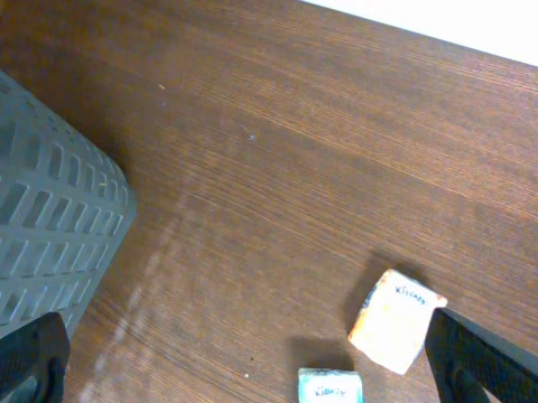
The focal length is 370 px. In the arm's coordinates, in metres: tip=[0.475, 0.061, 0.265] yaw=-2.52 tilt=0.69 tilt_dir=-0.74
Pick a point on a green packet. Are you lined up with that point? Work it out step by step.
Green packet: pixel (327, 385)
Going straight down, the gripper lands at: (293, 294)
Gap right in the image ≈ 0.030 m
Gap up in the image ≈ -0.075 m
Image right, in the arm's axes = (cos(yaw), sin(yaw)) = (cos(-2.52), sin(-2.52)) = (-0.813, -0.582)
Image up, in the arm's axes = (-sin(yaw), cos(yaw)) = (0.582, -0.813)
Move = gap right · image right + gap up · image up = 0.030 · (-0.813, -0.582) + (-0.075) · (0.582, -0.813) = (-0.068, 0.044) m
Goal = tip + move = (0.475, 0.061) + (-0.068, 0.044) = (0.407, 0.105) m
Distance to move = √((-0.068)² + 0.044²) = 0.081 m
Lined up (within 0.02 m)? 0.081 ≥ 0.02, so no
